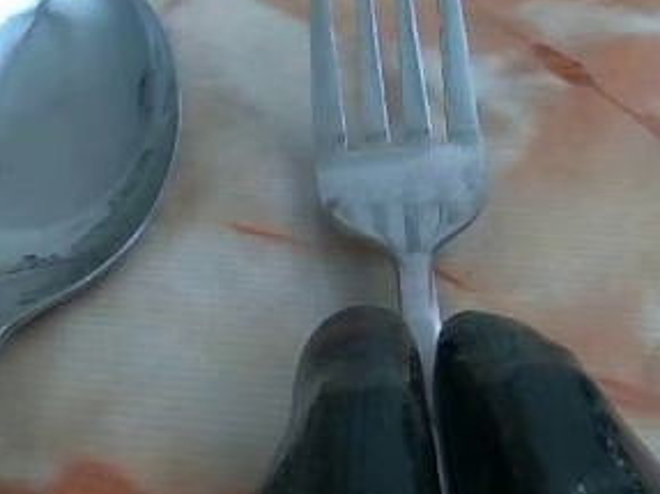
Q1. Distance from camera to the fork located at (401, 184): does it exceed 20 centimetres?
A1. no

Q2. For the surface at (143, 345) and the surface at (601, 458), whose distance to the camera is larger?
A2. The surface at (143, 345) is the farther one.

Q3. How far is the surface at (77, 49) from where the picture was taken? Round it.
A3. It's 12 centimetres away.

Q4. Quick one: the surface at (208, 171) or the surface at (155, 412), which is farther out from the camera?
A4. The surface at (208, 171) sits farther back.

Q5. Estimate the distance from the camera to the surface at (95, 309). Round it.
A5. It's roughly 12 centimetres from the lens.

